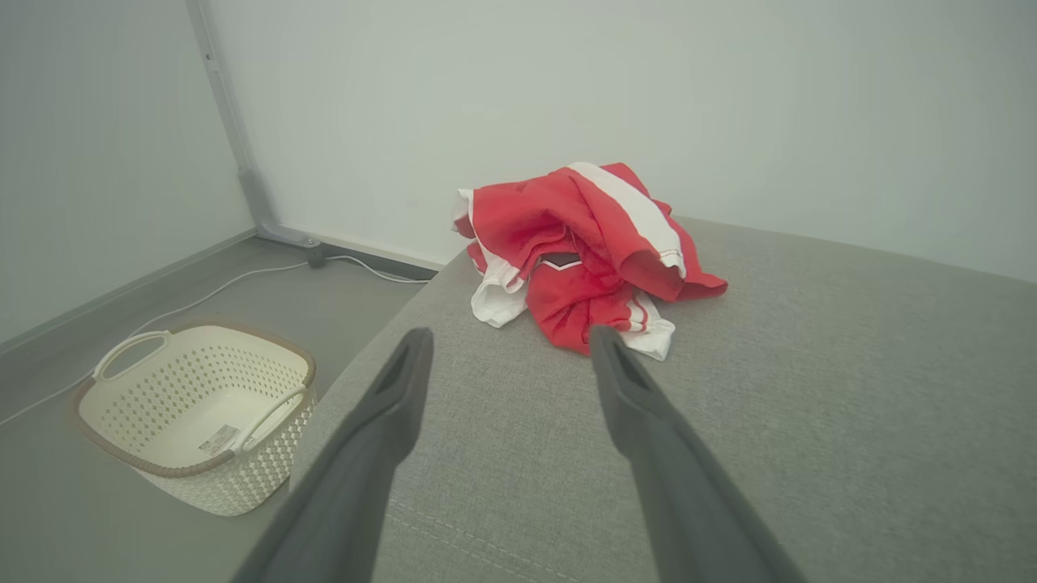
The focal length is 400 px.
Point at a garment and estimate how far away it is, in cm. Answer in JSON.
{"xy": [581, 248], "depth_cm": 31.7}
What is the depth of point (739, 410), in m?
0.261
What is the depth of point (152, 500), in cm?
59.2
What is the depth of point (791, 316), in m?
0.336
